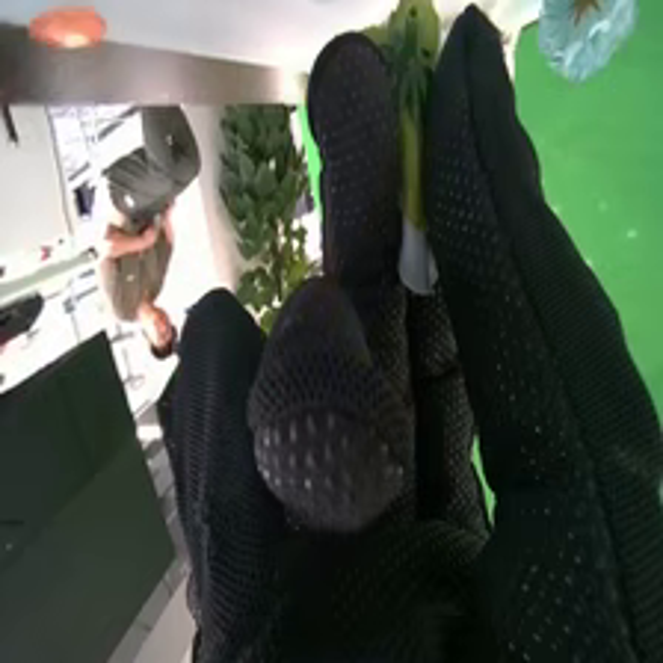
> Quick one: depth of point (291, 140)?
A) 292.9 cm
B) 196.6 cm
A
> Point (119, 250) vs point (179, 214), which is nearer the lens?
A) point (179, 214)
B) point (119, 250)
B
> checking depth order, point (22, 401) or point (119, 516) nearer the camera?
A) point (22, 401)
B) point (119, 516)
A
